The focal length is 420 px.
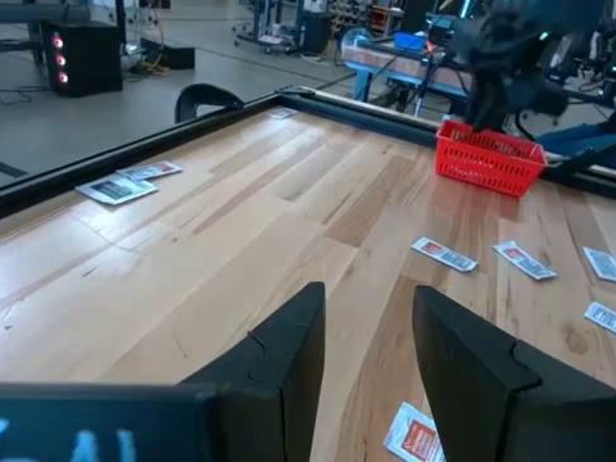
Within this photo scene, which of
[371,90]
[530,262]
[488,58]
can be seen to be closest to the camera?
[530,262]

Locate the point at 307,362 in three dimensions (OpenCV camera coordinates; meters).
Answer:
(0.000, 0.023, 0.073)

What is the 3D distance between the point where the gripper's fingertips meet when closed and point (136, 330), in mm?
226

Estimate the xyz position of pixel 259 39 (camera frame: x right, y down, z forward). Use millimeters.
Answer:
(-502, -2038, 4471)

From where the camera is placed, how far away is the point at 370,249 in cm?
40.1

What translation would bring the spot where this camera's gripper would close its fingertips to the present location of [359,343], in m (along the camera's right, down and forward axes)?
(0.019, 0.060, 0.186)

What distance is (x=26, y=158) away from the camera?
212.1 cm

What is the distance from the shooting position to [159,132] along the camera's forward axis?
0.538 metres

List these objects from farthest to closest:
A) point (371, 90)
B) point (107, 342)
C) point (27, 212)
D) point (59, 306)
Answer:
point (371, 90)
point (27, 212)
point (59, 306)
point (107, 342)

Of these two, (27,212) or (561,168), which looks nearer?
(27,212)

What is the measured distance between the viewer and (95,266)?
33.7cm

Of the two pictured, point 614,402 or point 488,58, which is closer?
point 614,402

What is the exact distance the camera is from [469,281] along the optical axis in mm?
377

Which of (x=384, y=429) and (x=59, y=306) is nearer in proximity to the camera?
(x=384, y=429)

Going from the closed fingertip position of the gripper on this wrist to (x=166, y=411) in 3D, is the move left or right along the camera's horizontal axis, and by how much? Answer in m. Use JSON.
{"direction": "left", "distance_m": 0.030}

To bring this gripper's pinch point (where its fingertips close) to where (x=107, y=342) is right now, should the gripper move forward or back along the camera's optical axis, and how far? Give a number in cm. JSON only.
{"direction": "forward", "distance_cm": 16.6}

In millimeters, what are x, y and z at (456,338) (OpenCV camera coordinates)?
(28, 20, 77)

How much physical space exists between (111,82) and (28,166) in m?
1.318

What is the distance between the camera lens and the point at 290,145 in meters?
0.616

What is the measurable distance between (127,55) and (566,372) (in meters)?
4.087

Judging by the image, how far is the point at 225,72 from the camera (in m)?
3.549

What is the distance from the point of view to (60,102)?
9.381 ft

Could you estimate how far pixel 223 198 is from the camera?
45.4cm

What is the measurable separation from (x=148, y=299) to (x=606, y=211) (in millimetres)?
624

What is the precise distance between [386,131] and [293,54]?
4004 mm

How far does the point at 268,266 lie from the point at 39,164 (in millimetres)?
2146

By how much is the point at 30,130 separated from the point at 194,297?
2.619 metres
